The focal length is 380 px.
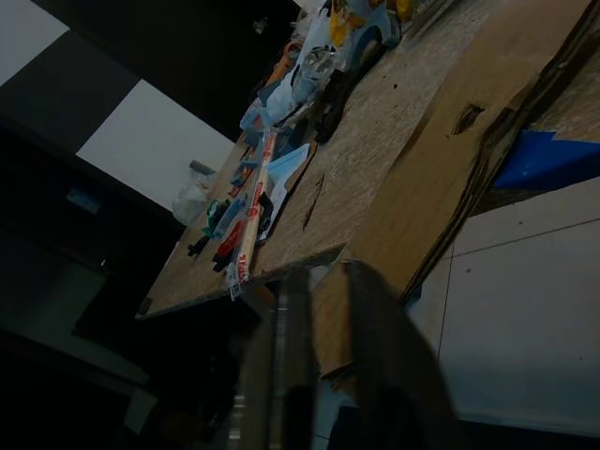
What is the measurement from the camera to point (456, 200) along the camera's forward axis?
0.13m

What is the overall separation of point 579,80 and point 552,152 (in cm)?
3.1

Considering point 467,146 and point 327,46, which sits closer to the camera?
point 467,146

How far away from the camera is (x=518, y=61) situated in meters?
0.14

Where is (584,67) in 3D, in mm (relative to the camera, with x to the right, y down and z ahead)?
(100, -54, 132)

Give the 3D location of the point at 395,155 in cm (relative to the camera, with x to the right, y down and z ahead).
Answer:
(5.6, -3.9, 22.3)

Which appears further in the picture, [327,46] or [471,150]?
[327,46]

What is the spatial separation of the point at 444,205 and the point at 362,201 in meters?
0.09

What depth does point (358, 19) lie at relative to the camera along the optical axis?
371mm

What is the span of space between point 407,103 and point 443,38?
0.06 metres

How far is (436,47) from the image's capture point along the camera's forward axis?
0.26 metres

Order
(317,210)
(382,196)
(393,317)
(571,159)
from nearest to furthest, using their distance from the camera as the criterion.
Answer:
(393,317), (571,159), (382,196), (317,210)

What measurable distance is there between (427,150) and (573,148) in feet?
0.17

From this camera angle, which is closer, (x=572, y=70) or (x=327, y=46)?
(x=572, y=70)

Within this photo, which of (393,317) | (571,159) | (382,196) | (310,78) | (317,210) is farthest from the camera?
(310,78)

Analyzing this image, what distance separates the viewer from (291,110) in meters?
0.41

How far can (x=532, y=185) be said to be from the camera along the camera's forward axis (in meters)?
0.13

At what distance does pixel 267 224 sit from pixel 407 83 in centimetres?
16.1

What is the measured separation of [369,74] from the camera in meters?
0.34

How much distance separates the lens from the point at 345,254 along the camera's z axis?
158 mm

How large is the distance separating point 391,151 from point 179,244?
2.360 feet

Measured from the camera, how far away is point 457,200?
13.2cm

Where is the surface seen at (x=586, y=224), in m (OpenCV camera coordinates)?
(0.640, 0.009, 0.841)
